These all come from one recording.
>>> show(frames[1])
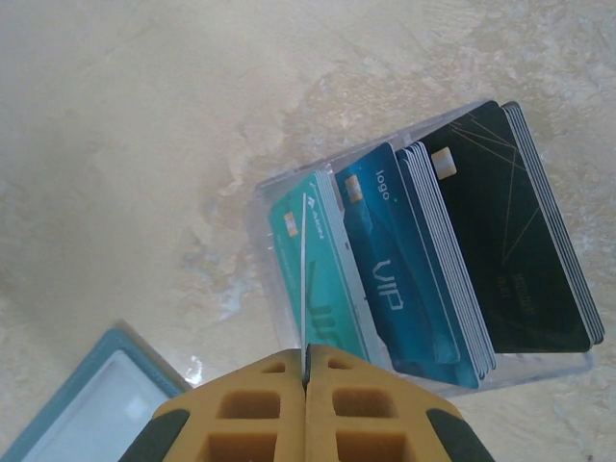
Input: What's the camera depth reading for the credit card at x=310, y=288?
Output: 16.8 cm
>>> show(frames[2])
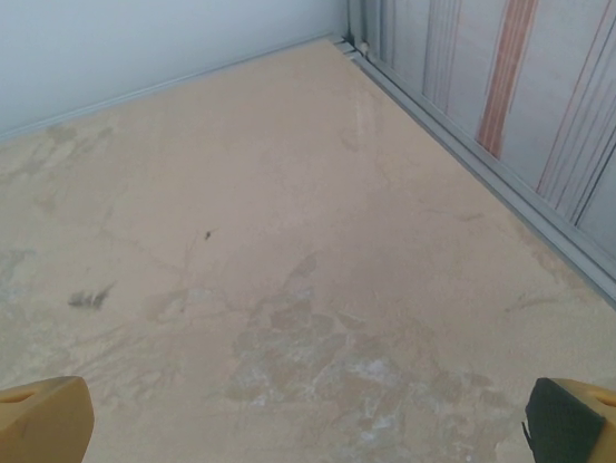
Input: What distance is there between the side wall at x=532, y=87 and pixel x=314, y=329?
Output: 26.5 cm
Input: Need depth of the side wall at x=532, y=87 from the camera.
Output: 35.9 cm
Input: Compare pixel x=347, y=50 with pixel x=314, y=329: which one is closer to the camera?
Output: pixel x=314, y=329
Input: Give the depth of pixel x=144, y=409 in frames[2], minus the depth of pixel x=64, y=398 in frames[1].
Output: 5.4 cm
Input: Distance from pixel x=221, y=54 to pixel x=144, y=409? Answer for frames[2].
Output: 48.5 cm
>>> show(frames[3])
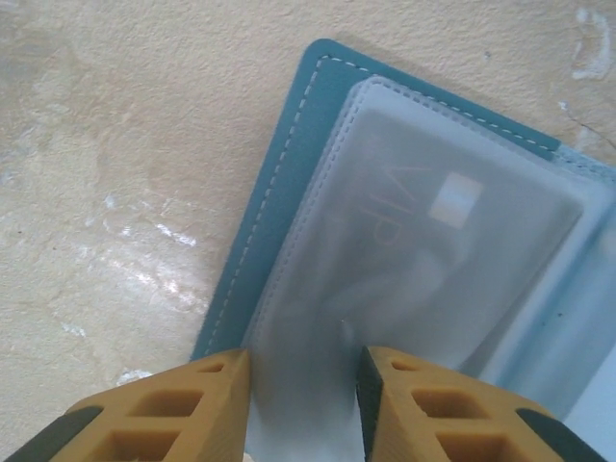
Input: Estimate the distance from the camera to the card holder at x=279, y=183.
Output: 9.0 cm
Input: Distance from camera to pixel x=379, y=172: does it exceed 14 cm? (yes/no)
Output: no
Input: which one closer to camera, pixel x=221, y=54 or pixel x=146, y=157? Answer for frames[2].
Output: pixel x=146, y=157
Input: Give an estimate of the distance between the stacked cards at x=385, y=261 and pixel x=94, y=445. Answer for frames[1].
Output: 18.7 cm
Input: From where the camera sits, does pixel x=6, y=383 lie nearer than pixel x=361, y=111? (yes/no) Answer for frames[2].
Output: yes
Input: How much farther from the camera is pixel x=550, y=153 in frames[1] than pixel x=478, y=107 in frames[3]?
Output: 11.1 cm
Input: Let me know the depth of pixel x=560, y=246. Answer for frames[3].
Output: 8.6 cm
